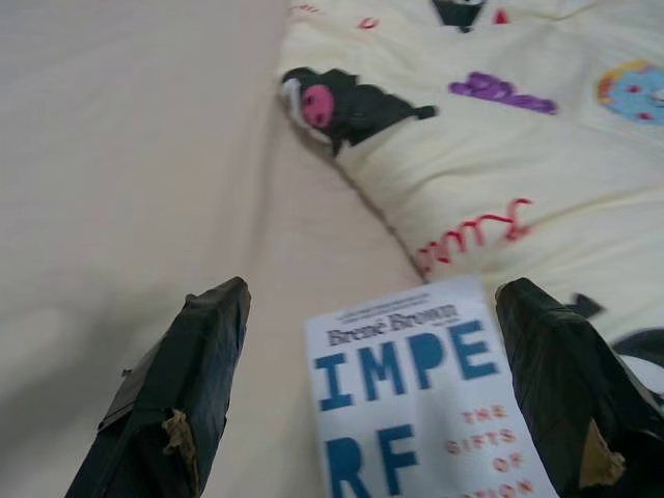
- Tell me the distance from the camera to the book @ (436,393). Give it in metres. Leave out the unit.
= 0.294
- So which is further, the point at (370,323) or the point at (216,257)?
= point at (216,257)
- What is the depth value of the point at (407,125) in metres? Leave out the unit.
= 0.349
